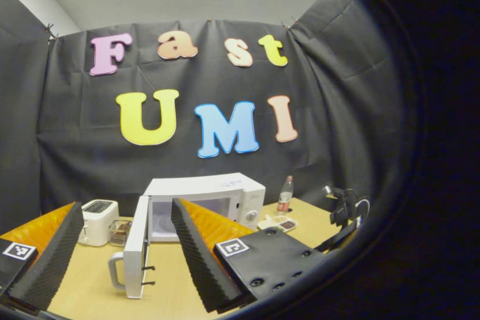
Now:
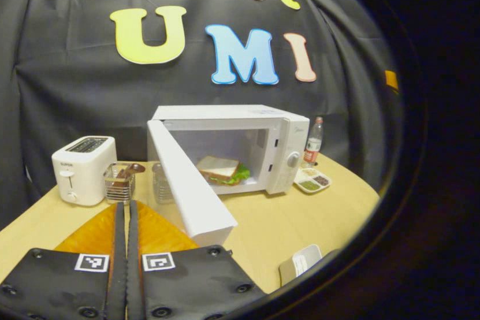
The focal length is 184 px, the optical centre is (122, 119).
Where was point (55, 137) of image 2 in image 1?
[68, 197]
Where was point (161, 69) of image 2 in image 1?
[157, 147]
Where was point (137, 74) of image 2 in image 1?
[138, 150]
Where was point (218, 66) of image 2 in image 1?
[203, 143]
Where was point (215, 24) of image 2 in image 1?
[203, 104]
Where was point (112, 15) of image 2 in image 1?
[118, 99]
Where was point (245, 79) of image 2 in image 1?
[228, 151]
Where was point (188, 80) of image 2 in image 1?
[178, 155]
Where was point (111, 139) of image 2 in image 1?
[115, 203]
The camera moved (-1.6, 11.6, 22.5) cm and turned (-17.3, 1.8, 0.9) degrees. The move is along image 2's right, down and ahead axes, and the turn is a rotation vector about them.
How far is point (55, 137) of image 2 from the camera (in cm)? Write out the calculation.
Match in image 1: (68, 197)
Lens distortion: too large to triangulate
Depth by eye ~ 86.9 cm
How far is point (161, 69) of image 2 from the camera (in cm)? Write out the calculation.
Match in image 1: (157, 147)
Lens distortion: too large to triangulate
Depth by eye ~ 74.7 cm
